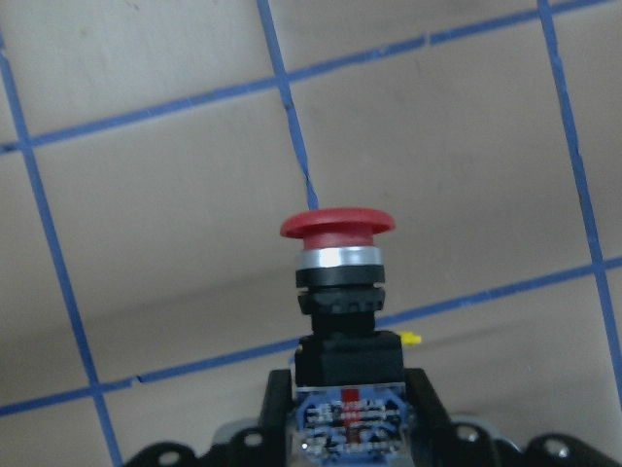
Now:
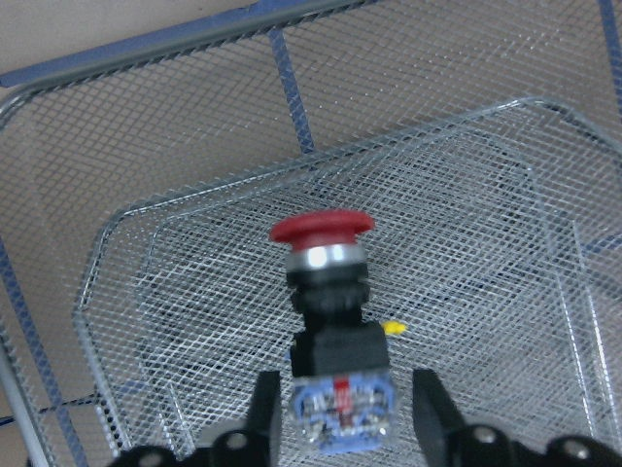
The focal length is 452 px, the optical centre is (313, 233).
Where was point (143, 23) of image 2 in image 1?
[249, 341]
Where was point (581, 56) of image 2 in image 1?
[592, 370]
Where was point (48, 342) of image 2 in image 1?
out of view
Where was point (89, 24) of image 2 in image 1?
[209, 341]
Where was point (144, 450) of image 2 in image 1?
on the gripper
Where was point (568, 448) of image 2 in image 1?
on the gripper
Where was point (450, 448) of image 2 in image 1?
on the gripper
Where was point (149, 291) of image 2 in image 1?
out of view
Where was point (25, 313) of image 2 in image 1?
out of view
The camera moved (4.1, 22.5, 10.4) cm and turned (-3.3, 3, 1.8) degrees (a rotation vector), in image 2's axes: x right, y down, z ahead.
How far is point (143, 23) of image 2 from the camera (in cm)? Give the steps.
In image 1: (249, 341)
Lens distortion: small
With the camera's turn undone = (249, 341) rotated by (3.3, -3, -1.8) degrees = (229, 317)
Parallax in y = 317 - 23 = 294 px
Pixels from centre = 317 - 233 = 84 px
Depth = (focal length × move down - pixels from centre × move ahead) / parallax = (452 × 22.5 - 84 × 10.4) / 294 = (10170 - 873.6) / 294 = 9296.4 / 294 = 31.6 cm
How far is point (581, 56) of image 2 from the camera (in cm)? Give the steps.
In image 1: (592, 370)
Lens distortion: small
With the camera's turn undone = (592, 370) rotated by (3.3, -3, -1.8) degrees = (560, 330)
Parallax in y = 330 - 56 = 274 px
Pixels from centre = 330 - 233 = 97 px
Depth = (focal length × move down - pixels from centre × move ahead) / parallax = (452 × 22.5 - 97 × 10.4) / 274 = (10170 - 1008.8) / 274 = 9161.2 / 274 = 33.4 cm
